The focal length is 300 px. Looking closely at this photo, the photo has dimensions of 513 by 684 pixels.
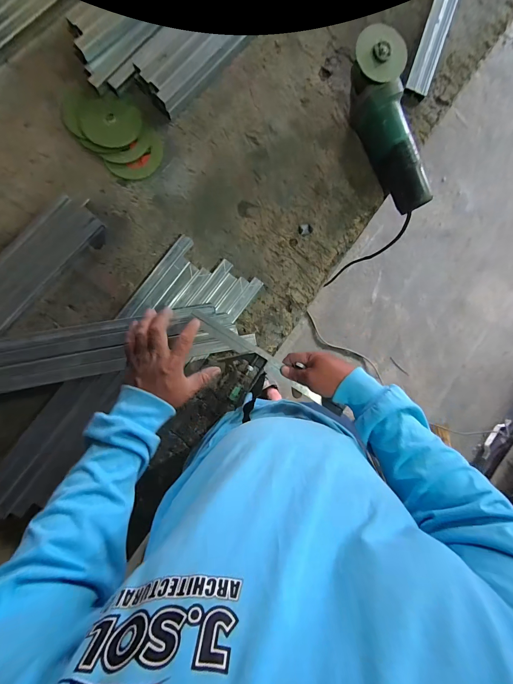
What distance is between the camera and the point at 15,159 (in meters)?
0.507

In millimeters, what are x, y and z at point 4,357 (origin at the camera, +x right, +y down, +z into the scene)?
(-403, 24, 476)

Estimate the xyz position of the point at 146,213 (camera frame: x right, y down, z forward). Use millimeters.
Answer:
(-194, -225, 523)

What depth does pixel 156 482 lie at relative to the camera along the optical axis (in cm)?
51.8

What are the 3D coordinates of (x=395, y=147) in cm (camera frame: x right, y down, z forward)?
(23.1, -32.2, 49.4)

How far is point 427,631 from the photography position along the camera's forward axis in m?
0.165

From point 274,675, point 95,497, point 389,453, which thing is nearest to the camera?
point 274,675

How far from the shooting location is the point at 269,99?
53.7 cm

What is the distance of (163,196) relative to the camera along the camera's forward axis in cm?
52.6

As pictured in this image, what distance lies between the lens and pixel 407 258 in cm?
132.1

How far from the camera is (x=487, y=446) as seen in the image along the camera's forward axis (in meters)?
1.285

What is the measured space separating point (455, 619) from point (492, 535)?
6.65 inches

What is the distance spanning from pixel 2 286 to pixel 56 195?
0.177 metres

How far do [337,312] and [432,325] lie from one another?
17.24 inches

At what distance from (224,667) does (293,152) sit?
651 millimetres

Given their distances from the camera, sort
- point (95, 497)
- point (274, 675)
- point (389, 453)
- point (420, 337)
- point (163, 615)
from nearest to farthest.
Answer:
1. point (274, 675)
2. point (163, 615)
3. point (95, 497)
4. point (389, 453)
5. point (420, 337)

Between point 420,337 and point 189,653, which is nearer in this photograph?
point 189,653

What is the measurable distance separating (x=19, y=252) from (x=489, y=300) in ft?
5.512

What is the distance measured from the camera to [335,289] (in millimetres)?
1275

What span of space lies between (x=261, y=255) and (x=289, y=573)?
0.462 metres

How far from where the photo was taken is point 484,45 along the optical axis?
568 mm

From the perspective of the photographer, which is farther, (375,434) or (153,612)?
(375,434)

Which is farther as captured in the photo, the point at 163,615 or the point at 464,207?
the point at 464,207
